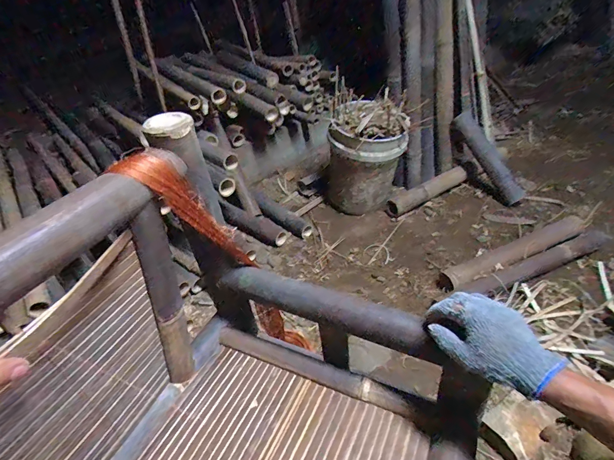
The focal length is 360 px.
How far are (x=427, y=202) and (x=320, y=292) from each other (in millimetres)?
1031

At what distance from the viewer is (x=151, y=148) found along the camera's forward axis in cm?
48.1

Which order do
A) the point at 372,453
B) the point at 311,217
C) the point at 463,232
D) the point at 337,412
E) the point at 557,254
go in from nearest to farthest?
the point at 372,453
the point at 337,412
the point at 557,254
the point at 463,232
the point at 311,217

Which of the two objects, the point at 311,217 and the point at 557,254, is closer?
the point at 557,254

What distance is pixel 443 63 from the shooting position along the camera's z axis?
1.355 meters

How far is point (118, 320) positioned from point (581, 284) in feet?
4.216

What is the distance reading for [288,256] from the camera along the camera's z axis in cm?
134.1

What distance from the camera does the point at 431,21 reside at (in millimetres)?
1278

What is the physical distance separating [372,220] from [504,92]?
4.120 ft

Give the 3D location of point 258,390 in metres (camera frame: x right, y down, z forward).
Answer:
(-0.083, 0.272, 0.607)

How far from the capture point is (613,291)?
1.102 metres

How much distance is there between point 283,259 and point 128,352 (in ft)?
2.700

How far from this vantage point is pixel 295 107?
1.714 meters

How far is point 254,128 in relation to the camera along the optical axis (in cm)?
170.2

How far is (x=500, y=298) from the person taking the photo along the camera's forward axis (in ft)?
3.600

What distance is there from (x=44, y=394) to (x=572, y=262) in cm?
140.6

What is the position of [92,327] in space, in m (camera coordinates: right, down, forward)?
(-0.283, 0.128, 0.473)

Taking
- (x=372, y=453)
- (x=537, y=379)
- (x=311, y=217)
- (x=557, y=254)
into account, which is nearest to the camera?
(x=537, y=379)

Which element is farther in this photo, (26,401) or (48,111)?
(48,111)

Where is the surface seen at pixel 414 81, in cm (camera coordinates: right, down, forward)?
(38.9, -53.9, 130.2)

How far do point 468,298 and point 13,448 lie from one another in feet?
1.866

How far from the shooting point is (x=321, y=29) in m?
1.673

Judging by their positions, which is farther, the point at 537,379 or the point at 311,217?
the point at 311,217
